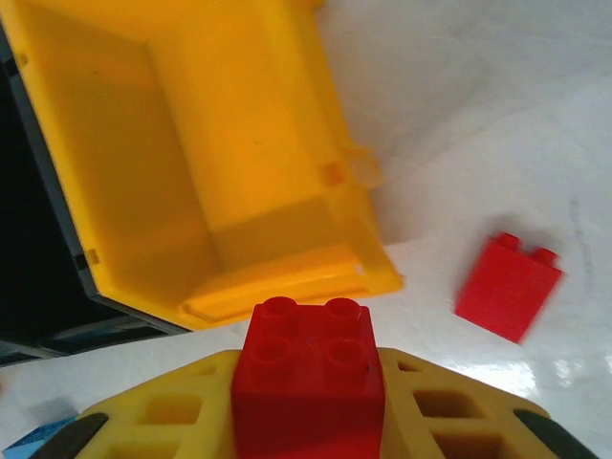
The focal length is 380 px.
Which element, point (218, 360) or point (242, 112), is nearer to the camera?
point (218, 360)

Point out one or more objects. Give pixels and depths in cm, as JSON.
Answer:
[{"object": "red lego", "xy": [306, 383], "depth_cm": 7.4}]

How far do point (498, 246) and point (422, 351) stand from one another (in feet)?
0.235

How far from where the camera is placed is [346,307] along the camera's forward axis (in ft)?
0.310

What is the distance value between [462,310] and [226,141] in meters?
0.153

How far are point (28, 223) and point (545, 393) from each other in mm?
324

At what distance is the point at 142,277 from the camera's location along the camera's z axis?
0.562 feet

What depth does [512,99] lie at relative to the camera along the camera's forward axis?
0.165 meters

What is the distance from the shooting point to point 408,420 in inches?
2.45

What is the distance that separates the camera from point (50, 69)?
16.1cm

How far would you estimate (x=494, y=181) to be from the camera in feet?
0.567

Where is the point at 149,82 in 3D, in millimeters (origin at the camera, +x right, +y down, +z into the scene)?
(-87, -85, 214)

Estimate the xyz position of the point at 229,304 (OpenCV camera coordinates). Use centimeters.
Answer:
(-3.7, 3.8, 19.1)

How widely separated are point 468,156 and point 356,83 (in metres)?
0.065

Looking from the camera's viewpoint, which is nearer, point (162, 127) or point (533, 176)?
point (533, 176)

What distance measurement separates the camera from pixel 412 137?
0.598 feet

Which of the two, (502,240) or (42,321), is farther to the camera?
(42,321)

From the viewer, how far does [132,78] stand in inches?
7.97
